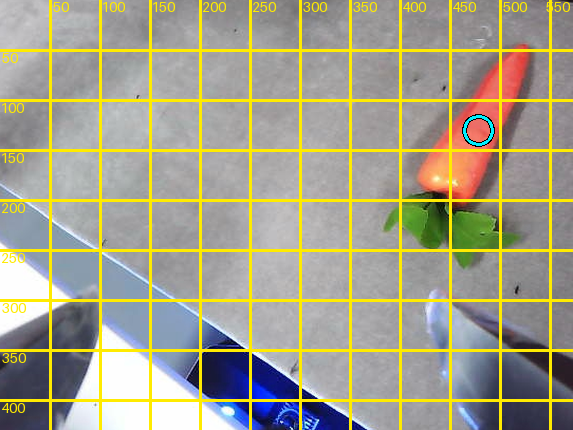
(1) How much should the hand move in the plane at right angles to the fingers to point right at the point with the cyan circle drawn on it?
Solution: Go 146 millimeters right and 5 millimeters up.
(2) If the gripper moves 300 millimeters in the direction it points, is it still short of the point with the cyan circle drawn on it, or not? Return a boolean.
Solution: false
